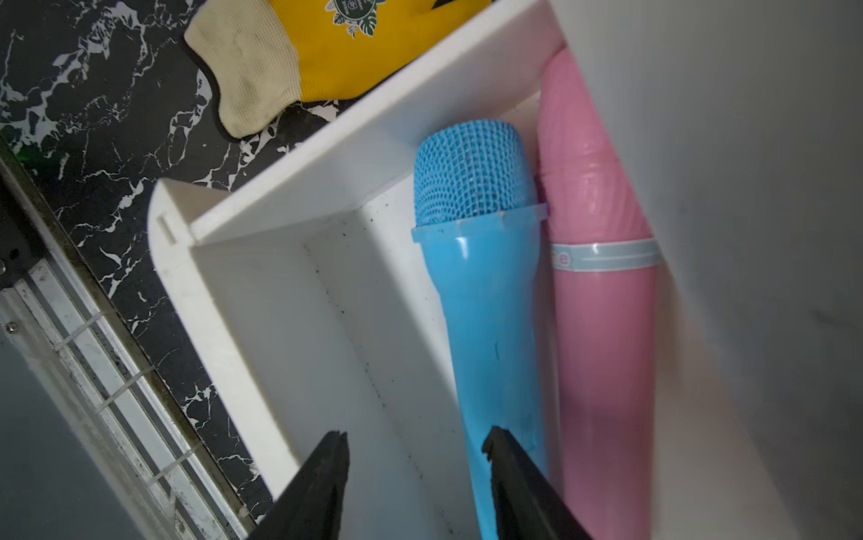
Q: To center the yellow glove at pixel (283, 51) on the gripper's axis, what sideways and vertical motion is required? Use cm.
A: I'd say 9.7 centimetres left and 12.2 centimetres up.
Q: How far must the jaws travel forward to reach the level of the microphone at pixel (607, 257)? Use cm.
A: Approximately 3.7 centimetres.
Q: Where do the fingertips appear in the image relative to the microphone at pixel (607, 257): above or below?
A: The fingertips appear below the microphone at pixel (607, 257) in the image.
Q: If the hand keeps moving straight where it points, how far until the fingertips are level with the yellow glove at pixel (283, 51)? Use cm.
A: 18.0 centimetres.
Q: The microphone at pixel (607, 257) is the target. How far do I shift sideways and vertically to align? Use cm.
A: Shift 6.1 centimetres right and 4.5 centimetres up.
